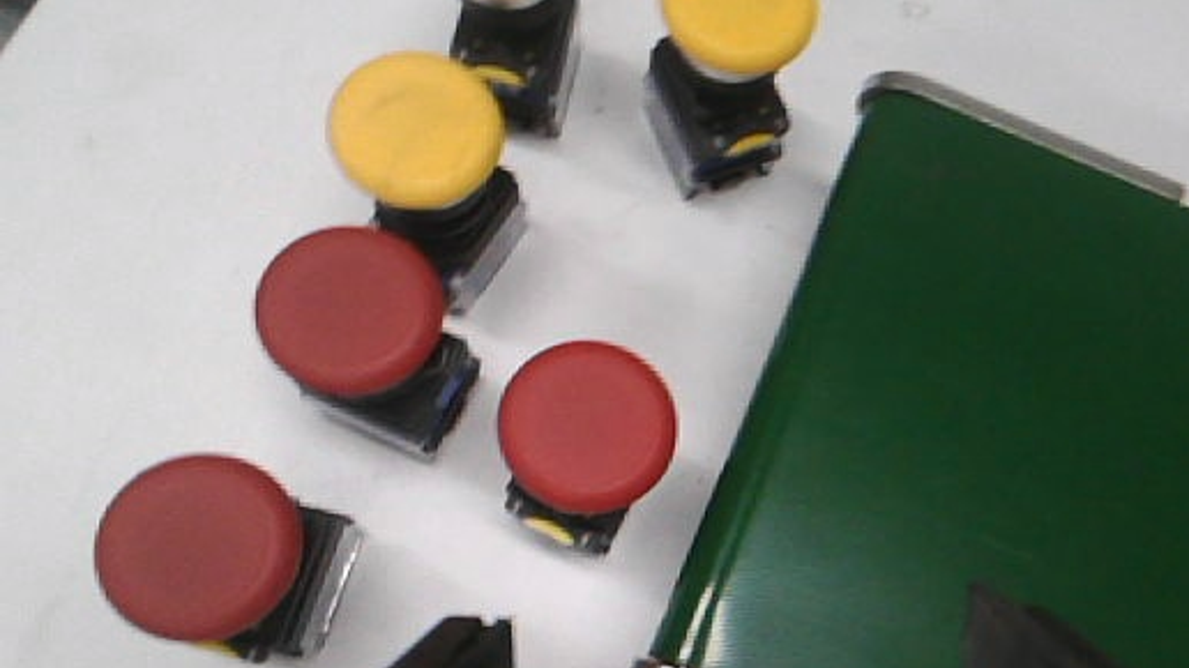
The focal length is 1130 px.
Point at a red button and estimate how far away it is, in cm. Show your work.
Location: (197, 553)
Edge pixels: (133, 482), (265, 614)
Size in the image = sqrt((265 - 133)**2 + (614 - 482)**2) = 187 px
Real size ~ 3.7 cm
Distance from the camera = focal length * real size / size in the image = 1130 * 3.7 / 187 = 22.4 cm
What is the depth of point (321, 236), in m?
0.242
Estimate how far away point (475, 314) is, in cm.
31.9
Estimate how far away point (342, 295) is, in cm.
23.9
